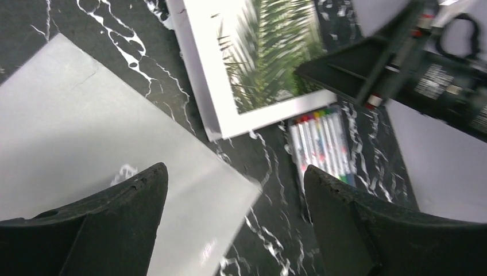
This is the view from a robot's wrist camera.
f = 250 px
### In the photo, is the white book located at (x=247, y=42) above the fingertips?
Yes.

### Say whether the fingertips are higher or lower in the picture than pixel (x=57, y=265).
The fingertips are higher in the picture.

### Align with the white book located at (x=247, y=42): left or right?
Should be right.

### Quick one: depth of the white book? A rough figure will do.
251 millimetres from the camera.

